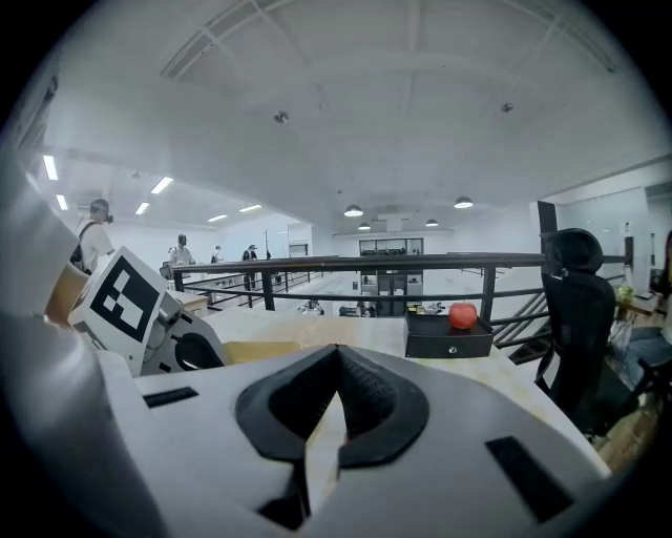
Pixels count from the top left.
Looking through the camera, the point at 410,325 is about 0.42 m away.
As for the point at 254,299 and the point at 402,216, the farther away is the point at 402,216.
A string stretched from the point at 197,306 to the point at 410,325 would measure 1.41 m.
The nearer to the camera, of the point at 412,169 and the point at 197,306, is the point at 197,306.
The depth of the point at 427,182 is 4.03 m.
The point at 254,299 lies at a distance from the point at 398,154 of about 4.44 m.
